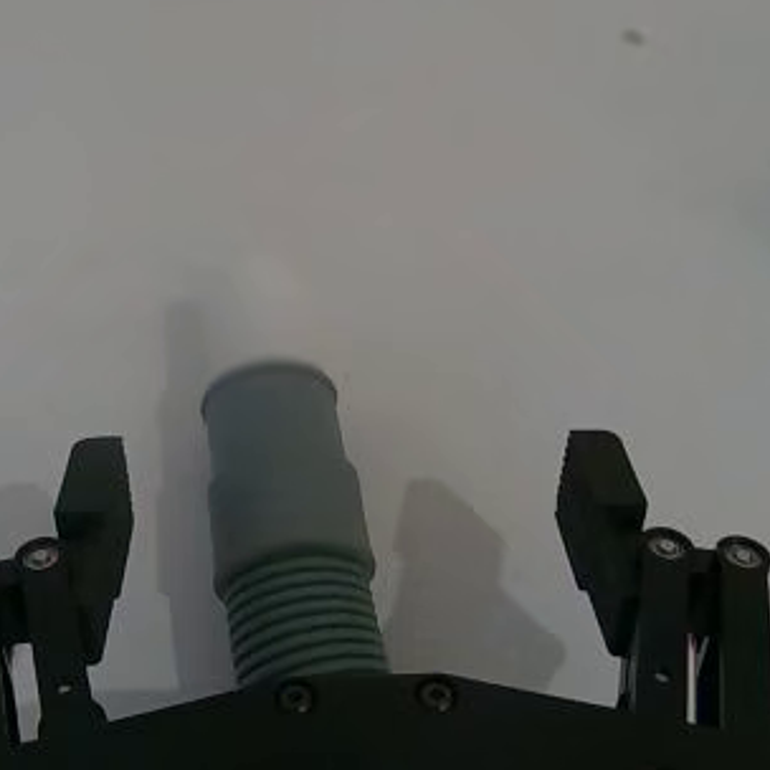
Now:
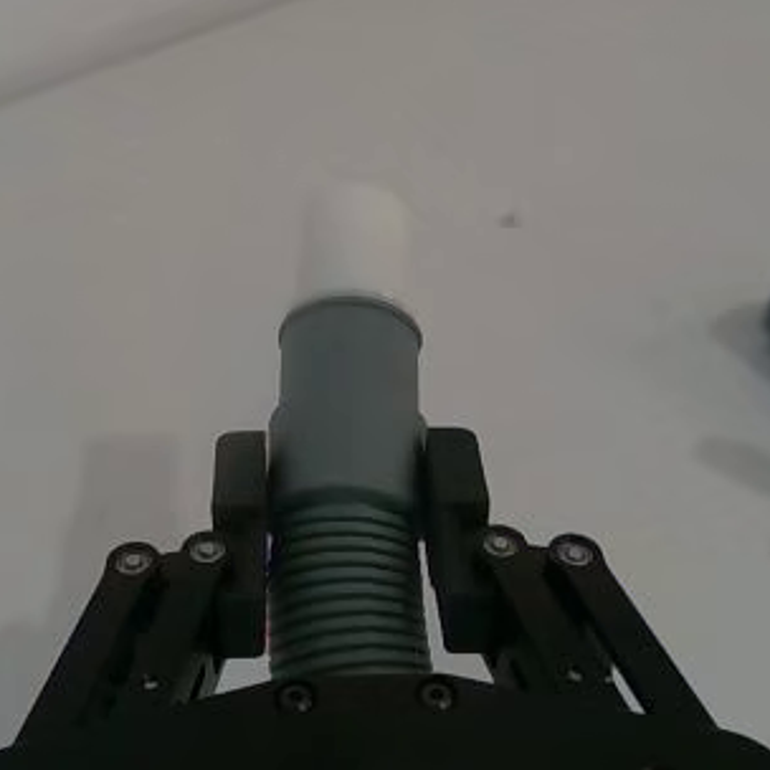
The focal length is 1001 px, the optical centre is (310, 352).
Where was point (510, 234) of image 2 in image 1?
[629, 55]
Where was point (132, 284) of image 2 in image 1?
[182, 39]
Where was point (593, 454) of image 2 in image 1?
[675, 312]
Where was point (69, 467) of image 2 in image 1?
[68, 219]
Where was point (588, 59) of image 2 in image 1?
out of view
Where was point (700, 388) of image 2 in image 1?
out of view
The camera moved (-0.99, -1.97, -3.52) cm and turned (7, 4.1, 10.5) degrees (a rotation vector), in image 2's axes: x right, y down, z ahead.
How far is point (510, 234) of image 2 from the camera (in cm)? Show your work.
Same point in image 1: (629, 55)
Lens distortion: small
Corrected for the turn = (629, 55) rotated by (-7, -4.1, -10.5) degrees = (498, 144)
Shift in y = 144 - 234 = -90 px
Pixels from centre = 144 - 352 = -208 px
Depth = (focal length × move down - pixels from centre × move ahead) / shift = (1001 × (-1.97) - (-208) × (-3.52)) / (-90) = (-1971.97 - 732.16) / (-90) = -2704.13 / (-90) = 30.0 cm
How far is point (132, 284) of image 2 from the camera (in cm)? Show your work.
Same point in image 1: (182, 39)
Lens distortion: small
Corrected for the turn = (182, 39) rotated by (-7, -4.1, -10.5) degrees = (70, 199)
Shift in y = 199 - 284 = -85 px
Pixels from centre = 199 - 352 = -153 px
Depth = (focal length × move down - pixels from centre × move ahead) / shift = (1001 × (-1.97) - (-153) × (-3.52)) / (-85) = (-1971.97 - 538.56) / (-85) = -2510.53 / (-85) = 29.5 cm
